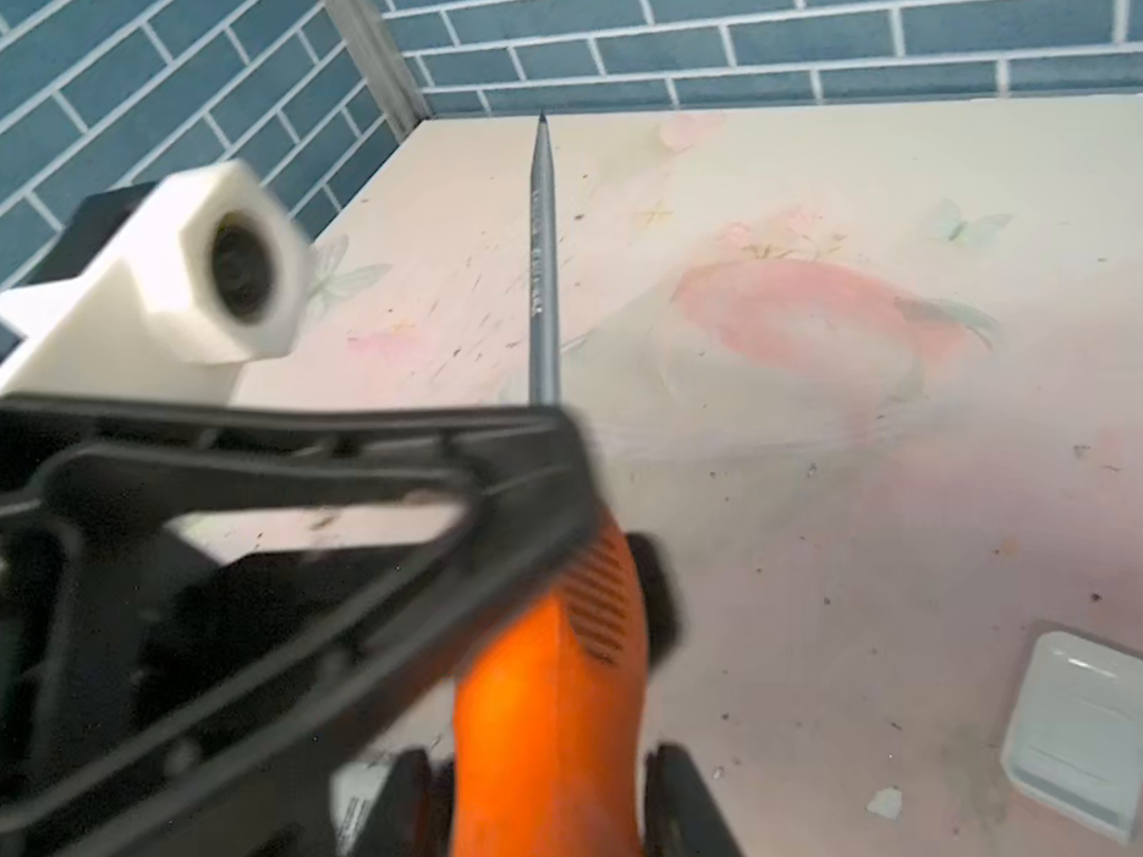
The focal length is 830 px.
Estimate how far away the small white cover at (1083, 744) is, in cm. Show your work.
Actual size ~ 5.4 cm
Endpoints: (1059, 811), (1118, 651)
Apparent size = sqrt((1118 - 1059)**2 + (811 - 651)**2) = 171 px
Distance = focal length * actual size / apparent size = 830 * 5.4 / 171 = 26.2 cm
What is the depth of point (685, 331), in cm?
49.0
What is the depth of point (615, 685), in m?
0.084
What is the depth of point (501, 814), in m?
0.072
